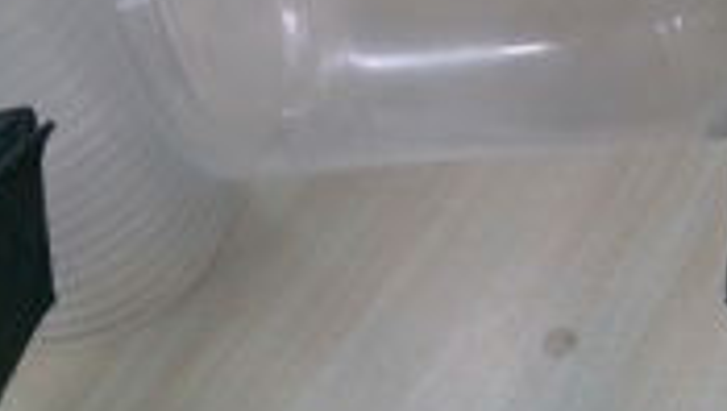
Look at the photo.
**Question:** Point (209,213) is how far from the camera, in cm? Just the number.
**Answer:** 21

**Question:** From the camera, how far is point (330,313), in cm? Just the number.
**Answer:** 20

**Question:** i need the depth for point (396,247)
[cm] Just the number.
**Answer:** 20

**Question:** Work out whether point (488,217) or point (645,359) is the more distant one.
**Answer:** point (488,217)

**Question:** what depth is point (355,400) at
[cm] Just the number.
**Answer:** 18

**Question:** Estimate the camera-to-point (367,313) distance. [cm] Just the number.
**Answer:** 20

